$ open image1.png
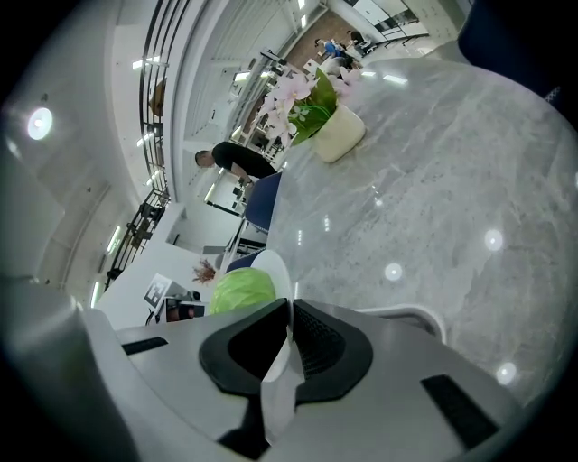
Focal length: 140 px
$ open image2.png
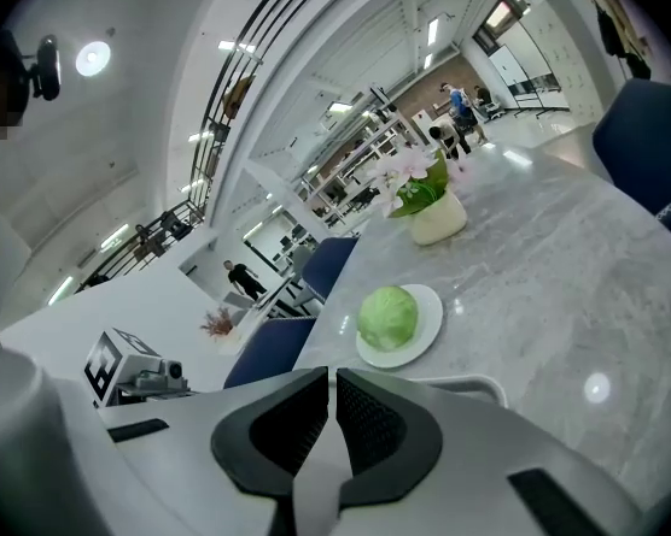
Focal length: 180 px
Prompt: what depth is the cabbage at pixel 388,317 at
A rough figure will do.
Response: 23 centimetres

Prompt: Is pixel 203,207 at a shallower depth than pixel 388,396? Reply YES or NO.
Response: NO

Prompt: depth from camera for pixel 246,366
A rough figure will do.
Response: 44 centimetres

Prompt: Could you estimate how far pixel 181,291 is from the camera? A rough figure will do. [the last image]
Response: 210 centimetres

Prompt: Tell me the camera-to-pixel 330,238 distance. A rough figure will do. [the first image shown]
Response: 22 centimetres

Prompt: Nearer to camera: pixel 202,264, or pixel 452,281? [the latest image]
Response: pixel 452,281

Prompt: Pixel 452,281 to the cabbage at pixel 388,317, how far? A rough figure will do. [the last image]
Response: 13 centimetres

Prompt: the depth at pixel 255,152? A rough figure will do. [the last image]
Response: 259 centimetres

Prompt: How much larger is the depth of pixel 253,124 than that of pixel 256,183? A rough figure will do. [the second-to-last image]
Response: 115 centimetres

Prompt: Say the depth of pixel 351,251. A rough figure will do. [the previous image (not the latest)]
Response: 18 centimetres

